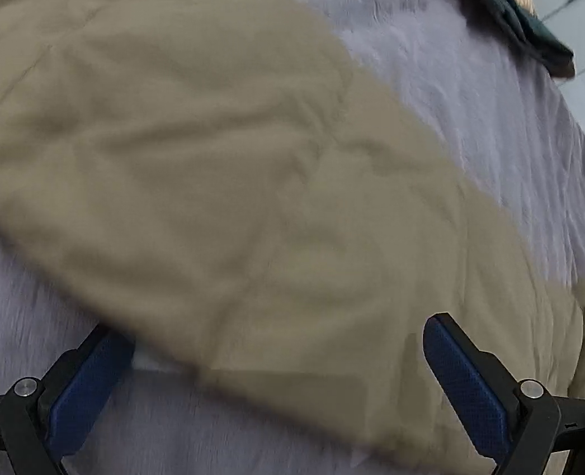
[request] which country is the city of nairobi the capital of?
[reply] kenya
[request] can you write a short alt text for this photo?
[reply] a robot gripper hovers over a rumpled piece of cloth lying on a pale surface.
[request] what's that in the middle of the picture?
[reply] it's a piece of tan or khaki fabric, maybe part of some clothing.
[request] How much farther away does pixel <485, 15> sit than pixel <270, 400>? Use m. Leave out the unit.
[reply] 0.325
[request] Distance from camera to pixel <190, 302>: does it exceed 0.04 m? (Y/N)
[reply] Y.
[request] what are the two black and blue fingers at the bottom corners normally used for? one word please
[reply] gripping
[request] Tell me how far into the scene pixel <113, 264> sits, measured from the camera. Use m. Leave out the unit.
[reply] 0.078
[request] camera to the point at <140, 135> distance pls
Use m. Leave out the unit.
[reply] 0.088
